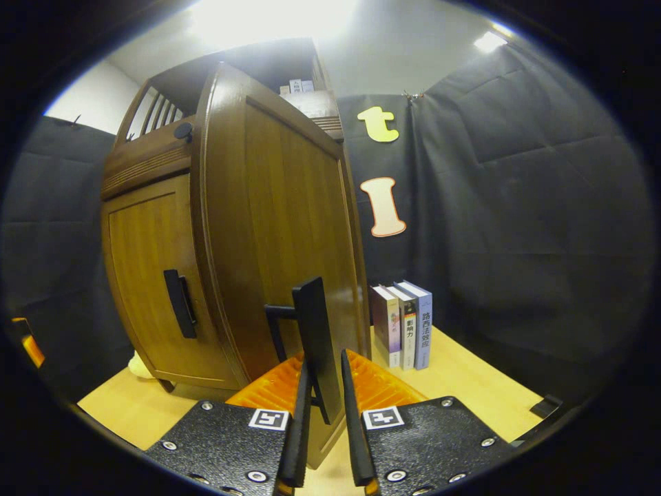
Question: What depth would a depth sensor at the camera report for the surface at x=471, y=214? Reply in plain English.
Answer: Along the camera's viewing axis, the surface at x=471, y=214 is 71.9 cm out.

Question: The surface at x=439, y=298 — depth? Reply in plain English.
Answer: Relative to the camera, the surface at x=439, y=298 sits at a depth of 90.5 cm.

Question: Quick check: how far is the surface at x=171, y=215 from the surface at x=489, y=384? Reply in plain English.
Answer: The estimated distance from the surface at x=489, y=384 to the surface at x=171, y=215 is 81.4 cm.

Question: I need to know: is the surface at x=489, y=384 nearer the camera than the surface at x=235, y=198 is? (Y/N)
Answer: N

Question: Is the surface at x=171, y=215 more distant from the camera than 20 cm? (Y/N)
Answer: Y

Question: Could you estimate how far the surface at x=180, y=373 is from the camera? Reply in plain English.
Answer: The distance between the lens and the surface at x=180, y=373 is 34.1 cm.

